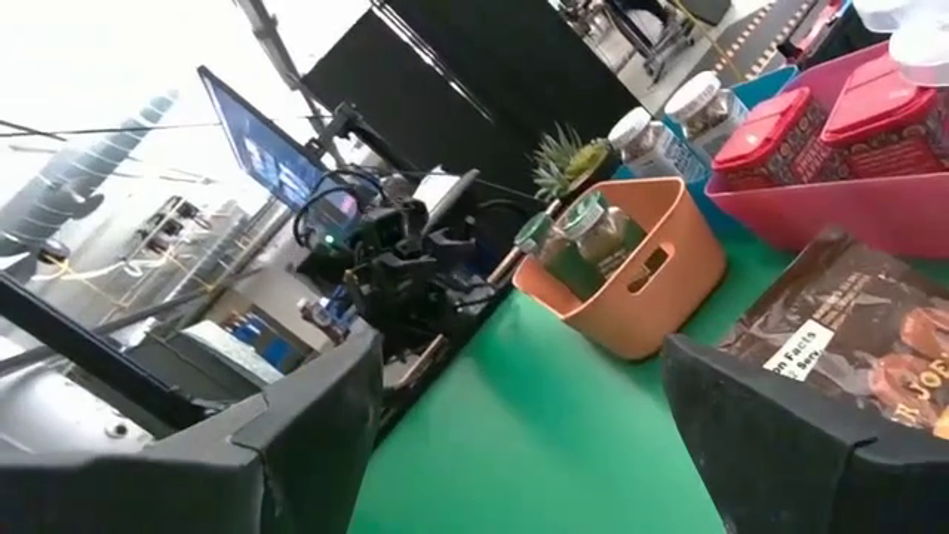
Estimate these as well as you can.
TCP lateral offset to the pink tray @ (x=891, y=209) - 0.214 metres right
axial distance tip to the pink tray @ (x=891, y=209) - 0.162 metres
